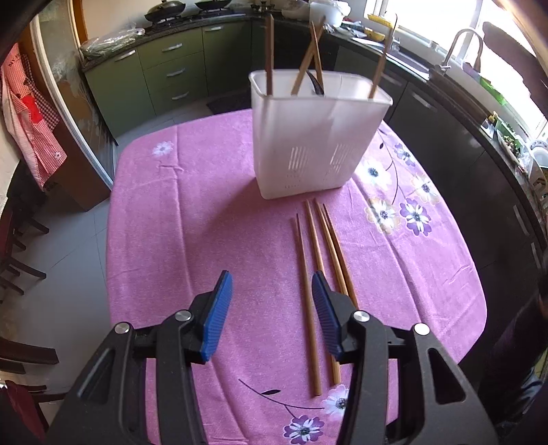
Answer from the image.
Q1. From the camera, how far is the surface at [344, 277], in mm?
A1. 245 millimeters, roughly.

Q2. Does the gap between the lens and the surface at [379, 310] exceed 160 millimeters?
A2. Yep

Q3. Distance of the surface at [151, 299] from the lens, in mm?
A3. Roughly 216 millimeters.

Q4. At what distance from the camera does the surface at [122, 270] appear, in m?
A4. About 0.228 meters.

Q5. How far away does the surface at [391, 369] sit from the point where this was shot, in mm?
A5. The surface at [391, 369] sits about 188 millimeters away.

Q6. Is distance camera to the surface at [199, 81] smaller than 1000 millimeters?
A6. Nope

